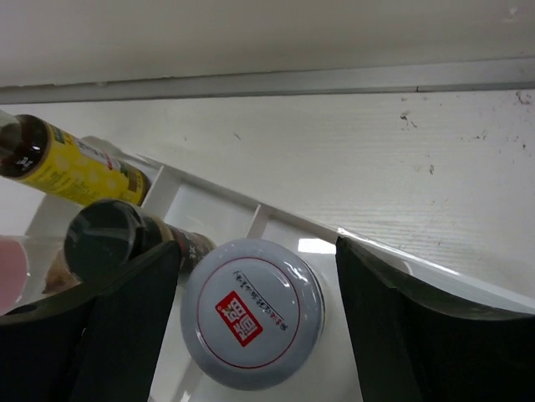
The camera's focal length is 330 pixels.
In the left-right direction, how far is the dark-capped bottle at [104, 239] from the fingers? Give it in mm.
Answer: 69 millimetres to the left
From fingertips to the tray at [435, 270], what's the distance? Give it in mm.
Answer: 103 millimetres
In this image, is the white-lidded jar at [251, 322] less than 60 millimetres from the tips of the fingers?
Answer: yep
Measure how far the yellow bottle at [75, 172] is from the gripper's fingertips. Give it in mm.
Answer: 123 millimetres
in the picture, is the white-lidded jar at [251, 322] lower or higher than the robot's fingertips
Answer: lower
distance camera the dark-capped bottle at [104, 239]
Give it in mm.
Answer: 148 millimetres
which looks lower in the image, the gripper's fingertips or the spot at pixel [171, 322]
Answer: the spot at pixel [171, 322]
